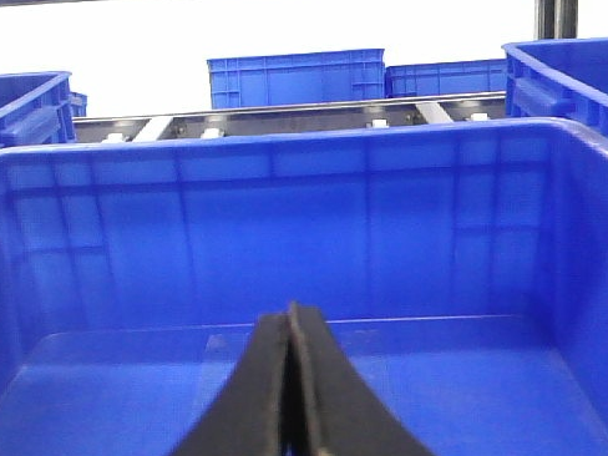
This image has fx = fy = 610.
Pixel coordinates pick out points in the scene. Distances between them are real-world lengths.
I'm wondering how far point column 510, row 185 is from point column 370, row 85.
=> ~42.8 in.
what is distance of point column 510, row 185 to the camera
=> ~17.9 in.
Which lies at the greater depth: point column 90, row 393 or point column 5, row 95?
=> Point column 5, row 95.
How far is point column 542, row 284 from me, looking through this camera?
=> ~18.8 in.
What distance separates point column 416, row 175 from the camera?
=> ~17.7 in.
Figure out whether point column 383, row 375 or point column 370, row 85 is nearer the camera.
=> Point column 383, row 375.
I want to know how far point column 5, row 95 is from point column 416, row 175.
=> ~22.4 in.
